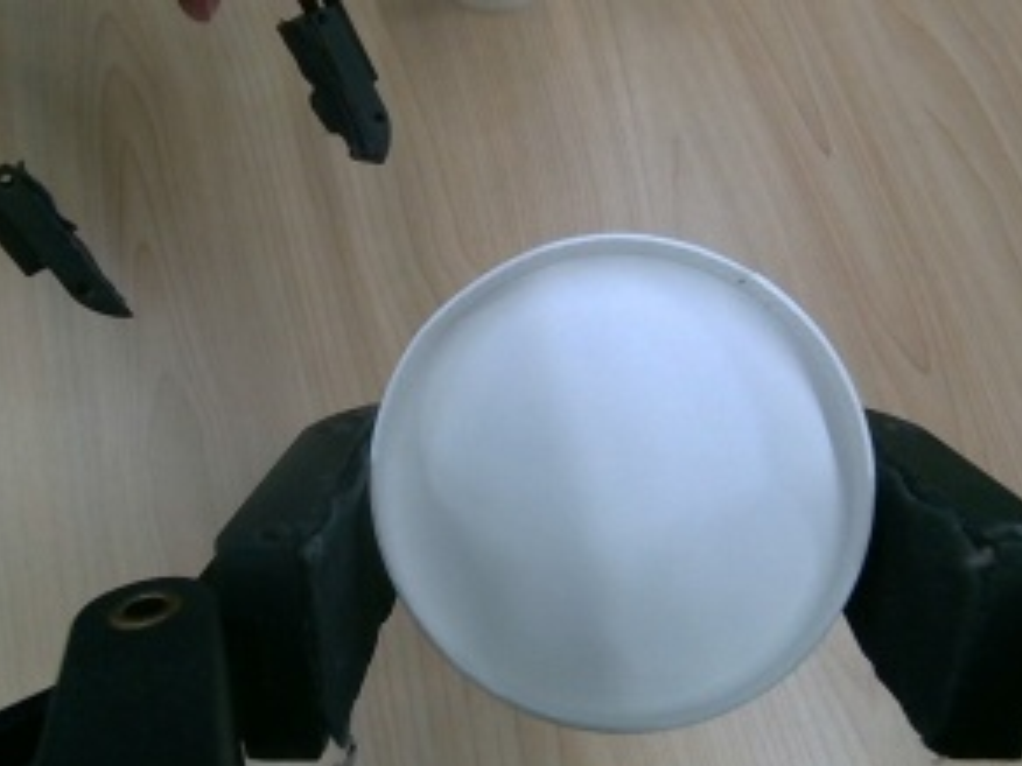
[request] Please work out how wide the white paper cup seen at <624, 463> is. A rough figure will do.
[reply] I'd estimate 54 millimetres.
[request] distance from camera to the white paper cup seen at <624, 463>? A rough figure will do.
[reply] Roughly 83 millimetres.
